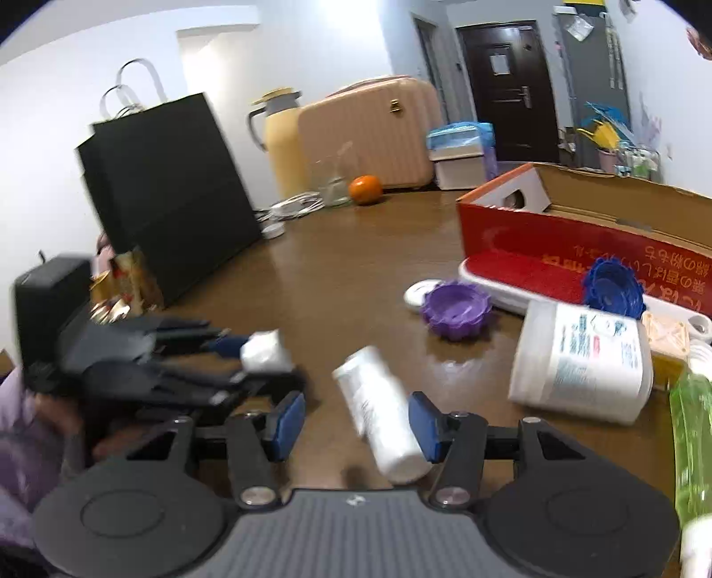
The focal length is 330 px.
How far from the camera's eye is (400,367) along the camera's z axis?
23.4 centimetres

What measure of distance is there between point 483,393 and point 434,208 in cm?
38.7

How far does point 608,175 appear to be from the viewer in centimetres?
31.3

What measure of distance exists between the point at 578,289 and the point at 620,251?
49mm

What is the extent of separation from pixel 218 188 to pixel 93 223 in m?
2.224

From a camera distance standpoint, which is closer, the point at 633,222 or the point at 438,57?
the point at 633,222

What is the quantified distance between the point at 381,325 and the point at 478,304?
8.5 cm

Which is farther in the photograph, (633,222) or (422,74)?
(422,74)

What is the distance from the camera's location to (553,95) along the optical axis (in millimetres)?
3018

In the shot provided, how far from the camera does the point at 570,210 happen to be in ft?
1.254

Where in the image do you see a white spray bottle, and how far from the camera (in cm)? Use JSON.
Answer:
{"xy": [383, 411], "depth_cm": 14.1}

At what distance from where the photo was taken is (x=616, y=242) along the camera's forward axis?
0.187m

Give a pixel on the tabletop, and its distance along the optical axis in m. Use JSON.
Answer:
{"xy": [338, 262], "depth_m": 0.412}

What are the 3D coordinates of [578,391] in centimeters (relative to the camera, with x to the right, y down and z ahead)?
(11.4, 3.6, 14.1)

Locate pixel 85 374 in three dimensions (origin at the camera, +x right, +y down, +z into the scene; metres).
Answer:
(-0.151, 0.030, 0.135)

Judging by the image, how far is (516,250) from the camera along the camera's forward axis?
0.873ft

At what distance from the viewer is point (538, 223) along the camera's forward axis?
235 millimetres

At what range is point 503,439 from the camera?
0.278 feet
